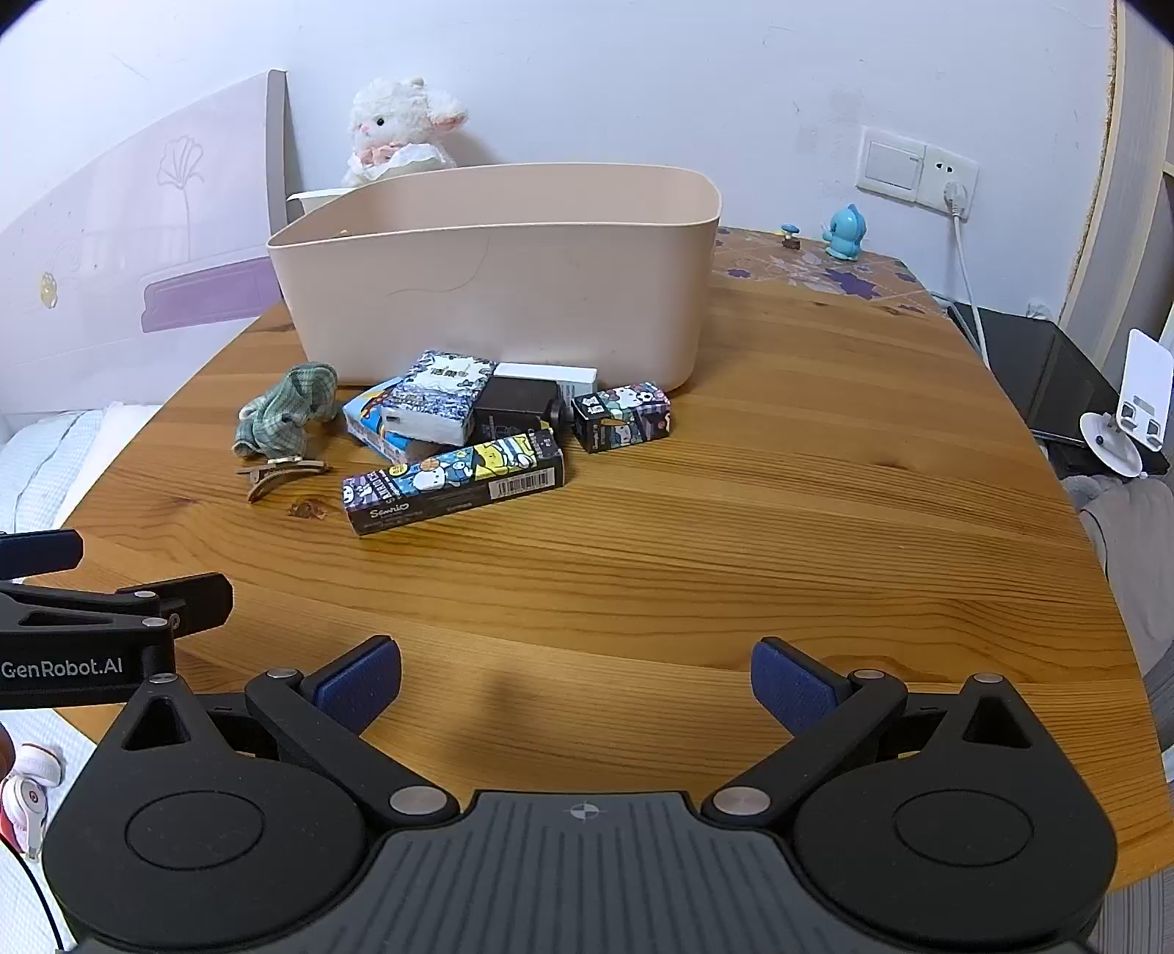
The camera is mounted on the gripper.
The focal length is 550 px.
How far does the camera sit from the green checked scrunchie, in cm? 28.8
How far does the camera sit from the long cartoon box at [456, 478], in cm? 26.2
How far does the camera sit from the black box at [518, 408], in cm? 28.8
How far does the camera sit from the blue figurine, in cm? 54.0
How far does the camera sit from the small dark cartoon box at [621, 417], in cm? 29.6
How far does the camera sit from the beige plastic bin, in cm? 28.5
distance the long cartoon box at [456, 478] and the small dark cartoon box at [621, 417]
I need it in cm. 9.6
